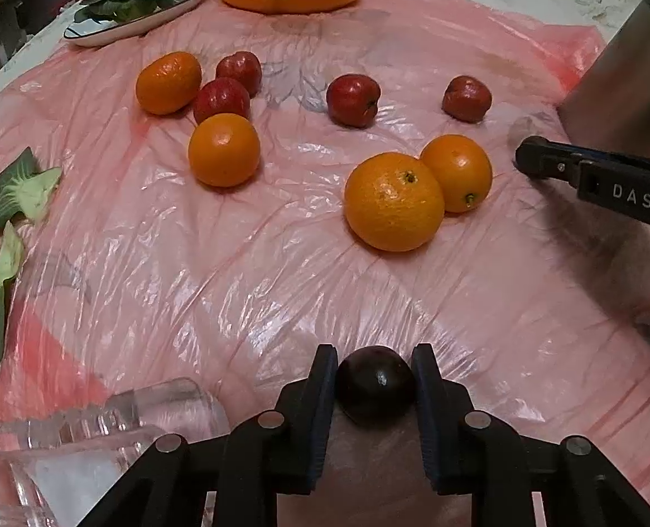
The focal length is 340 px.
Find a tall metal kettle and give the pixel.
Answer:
[648, 75]

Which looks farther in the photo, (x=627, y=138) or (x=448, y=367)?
(x=627, y=138)

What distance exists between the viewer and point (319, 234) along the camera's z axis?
151 mm

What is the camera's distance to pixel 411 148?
18.4 cm

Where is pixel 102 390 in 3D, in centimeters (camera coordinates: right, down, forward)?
(-9.4, 5.1, 11.3)

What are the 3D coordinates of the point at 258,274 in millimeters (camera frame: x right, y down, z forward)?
(-28, 5, 140)

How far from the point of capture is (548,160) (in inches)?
6.43

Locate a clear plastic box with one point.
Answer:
(79, 442)

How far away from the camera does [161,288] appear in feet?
0.440

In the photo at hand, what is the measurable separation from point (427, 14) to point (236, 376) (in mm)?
392

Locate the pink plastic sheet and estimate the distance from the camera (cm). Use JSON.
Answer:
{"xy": [257, 270], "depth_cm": 14.1}

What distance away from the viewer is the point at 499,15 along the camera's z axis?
13.20 inches

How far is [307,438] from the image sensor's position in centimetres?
7.3

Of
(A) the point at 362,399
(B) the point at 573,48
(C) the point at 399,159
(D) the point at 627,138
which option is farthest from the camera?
(B) the point at 573,48

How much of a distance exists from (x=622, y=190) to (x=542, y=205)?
2.70 inches

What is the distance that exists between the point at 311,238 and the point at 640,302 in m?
0.198

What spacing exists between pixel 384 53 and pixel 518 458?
278 millimetres

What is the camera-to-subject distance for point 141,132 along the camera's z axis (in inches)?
6.89

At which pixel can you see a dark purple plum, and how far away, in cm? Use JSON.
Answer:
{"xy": [376, 386], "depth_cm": 9.9}

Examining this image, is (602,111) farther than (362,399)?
Yes

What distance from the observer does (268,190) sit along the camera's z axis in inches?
6.40
